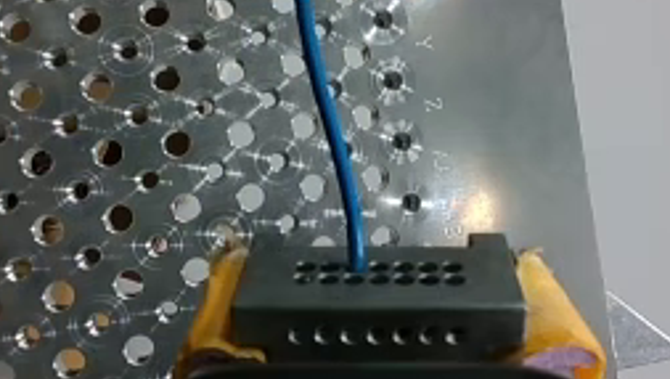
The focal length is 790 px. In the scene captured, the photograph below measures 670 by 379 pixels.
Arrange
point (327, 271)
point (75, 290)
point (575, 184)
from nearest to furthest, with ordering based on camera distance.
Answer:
point (327, 271), point (75, 290), point (575, 184)

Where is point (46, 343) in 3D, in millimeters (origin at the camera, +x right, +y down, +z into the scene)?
(-85, 45, 240)

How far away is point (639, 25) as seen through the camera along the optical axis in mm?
282

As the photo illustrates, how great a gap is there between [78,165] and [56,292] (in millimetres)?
38

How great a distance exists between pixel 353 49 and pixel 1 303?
130 mm

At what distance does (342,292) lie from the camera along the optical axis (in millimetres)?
104

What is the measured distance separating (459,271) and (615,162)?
0.193m

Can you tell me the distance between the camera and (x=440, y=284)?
106 mm

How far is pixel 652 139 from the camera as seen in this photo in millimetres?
284

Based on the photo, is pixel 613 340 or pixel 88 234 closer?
pixel 88 234

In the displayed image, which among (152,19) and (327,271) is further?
(152,19)

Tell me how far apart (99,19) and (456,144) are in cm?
11.8

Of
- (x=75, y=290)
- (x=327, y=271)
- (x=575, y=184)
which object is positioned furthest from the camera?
(x=575, y=184)

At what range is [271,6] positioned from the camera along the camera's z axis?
249mm

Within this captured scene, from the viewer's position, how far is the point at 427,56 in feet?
0.843

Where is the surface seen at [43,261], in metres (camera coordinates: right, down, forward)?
(-0.086, 0.021, 0.240)

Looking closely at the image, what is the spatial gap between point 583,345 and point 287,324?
38 millimetres

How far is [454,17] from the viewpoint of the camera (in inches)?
10.16

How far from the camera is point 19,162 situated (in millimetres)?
239

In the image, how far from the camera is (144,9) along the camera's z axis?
9.63 inches

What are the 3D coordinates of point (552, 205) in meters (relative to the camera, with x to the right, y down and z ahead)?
(0.072, 0.005, 0.263)

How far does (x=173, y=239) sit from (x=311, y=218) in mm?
42

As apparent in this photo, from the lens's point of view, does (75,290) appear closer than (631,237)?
Yes
